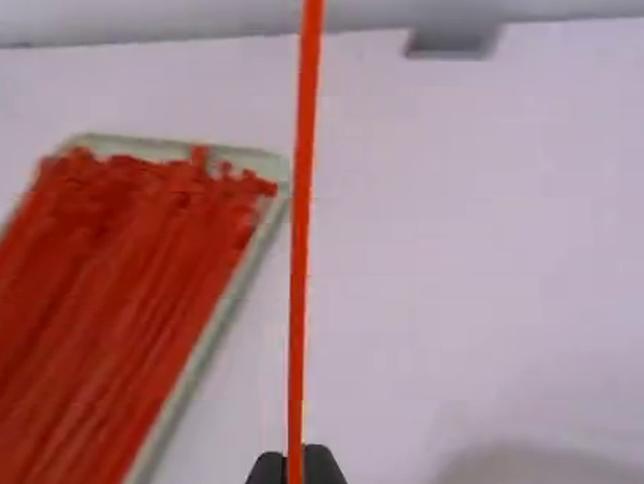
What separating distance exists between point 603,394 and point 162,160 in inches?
13.85

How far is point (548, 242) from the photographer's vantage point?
0.323m

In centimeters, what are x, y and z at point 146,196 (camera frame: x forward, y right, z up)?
(46.4, -13.3, 3.4)

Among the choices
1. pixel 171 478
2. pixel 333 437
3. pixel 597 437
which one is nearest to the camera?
pixel 597 437

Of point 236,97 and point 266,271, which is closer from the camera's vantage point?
point 266,271

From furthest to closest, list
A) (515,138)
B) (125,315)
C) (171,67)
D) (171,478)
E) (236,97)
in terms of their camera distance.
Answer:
1. (171,67)
2. (236,97)
3. (125,315)
4. (515,138)
5. (171,478)

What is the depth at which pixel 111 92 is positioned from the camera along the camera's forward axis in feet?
1.919

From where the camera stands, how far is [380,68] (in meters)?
0.450

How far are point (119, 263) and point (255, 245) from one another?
0.111 m

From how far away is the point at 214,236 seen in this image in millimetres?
408

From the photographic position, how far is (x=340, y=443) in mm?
308

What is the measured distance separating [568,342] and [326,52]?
29.5 cm

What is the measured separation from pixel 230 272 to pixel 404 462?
0.517 ft

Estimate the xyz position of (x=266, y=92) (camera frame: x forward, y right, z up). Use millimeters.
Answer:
(486, -44, 117)

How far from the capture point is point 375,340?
0.331 m

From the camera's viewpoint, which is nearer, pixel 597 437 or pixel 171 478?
pixel 597 437

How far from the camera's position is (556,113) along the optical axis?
36.6 cm

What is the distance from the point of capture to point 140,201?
1.517 feet

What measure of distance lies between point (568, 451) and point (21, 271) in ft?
1.326

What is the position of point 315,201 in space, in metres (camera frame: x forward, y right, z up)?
(0.404, -0.004, 0.026)

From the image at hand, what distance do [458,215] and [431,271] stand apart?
0.122ft

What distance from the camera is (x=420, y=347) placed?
0.320 meters

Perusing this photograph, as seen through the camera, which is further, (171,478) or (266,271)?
(266,271)
